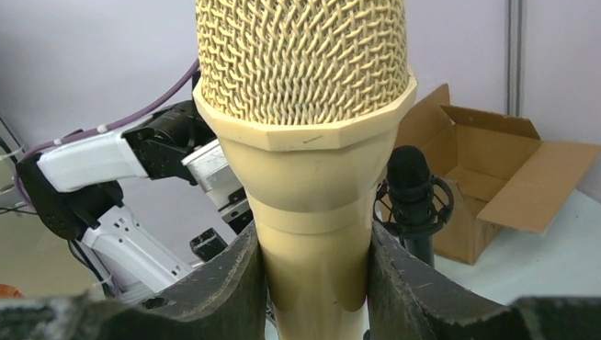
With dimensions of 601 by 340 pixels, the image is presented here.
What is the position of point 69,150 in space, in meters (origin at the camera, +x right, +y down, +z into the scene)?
(-0.270, -0.023, 0.474)

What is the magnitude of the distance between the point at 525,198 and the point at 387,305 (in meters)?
0.641

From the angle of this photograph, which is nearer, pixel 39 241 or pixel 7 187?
pixel 7 187

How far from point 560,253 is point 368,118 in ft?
2.504

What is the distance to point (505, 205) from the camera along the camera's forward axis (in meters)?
0.628

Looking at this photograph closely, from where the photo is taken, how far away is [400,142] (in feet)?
2.645

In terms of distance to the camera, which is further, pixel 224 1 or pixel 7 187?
pixel 7 187

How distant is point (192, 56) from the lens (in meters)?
0.734

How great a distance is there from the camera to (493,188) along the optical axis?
0.858m

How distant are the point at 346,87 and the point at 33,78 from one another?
78.3 centimetres

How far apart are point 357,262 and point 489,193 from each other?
0.843 m

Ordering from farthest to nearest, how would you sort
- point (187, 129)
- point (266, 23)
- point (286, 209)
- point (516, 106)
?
point (516, 106)
point (187, 129)
point (286, 209)
point (266, 23)

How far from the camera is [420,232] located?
0.447 meters

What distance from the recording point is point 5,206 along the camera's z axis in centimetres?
72.6

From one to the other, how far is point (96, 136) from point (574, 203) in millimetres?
853

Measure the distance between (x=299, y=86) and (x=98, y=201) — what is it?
55.5 cm

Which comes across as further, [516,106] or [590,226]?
[516,106]

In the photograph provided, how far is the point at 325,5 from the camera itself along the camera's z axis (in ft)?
0.228

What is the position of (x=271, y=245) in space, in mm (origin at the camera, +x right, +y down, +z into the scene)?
(-7, 20, 104)

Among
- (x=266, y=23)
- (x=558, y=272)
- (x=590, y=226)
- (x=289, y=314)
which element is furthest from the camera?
(x=590, y=226)

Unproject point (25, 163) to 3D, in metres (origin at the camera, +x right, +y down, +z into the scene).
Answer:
(-0.337, -0.008, 0.497)

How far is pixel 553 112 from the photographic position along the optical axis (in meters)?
0.833

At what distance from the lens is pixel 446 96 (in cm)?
88.2
